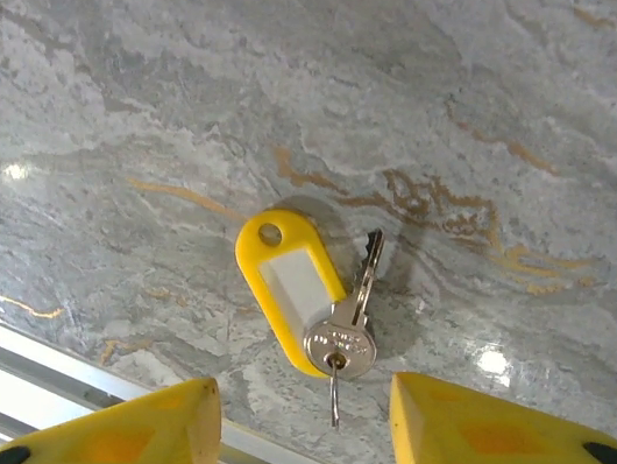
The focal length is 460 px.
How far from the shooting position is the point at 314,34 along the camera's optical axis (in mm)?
97

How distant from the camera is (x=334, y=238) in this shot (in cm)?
11.2

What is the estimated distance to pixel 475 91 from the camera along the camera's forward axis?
0.09 metres

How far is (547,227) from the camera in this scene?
0.10m

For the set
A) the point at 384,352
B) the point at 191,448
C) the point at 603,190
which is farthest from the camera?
the point at 384,352

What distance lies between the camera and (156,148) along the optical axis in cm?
11.3

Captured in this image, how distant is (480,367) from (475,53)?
0.07 meters

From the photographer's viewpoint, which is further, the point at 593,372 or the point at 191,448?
the point at 593,372

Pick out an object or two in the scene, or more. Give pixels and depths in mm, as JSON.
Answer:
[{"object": "yellow oblong tag", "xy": [285, 288], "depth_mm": 119}, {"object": "key", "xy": [348, 323], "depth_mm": 118}]

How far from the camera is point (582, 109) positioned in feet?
0.30

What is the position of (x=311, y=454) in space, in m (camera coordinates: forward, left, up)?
(0.137, -0.001, -0.066)

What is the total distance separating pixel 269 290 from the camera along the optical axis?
119mm

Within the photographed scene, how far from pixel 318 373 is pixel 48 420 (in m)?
0.10

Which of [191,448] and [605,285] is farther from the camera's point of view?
[605,285]

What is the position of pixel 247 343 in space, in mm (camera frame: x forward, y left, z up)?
(128, 17, -31)

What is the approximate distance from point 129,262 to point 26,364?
0.06 m

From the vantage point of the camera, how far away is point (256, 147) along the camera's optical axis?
10.8cm

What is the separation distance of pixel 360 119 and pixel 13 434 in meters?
0.17
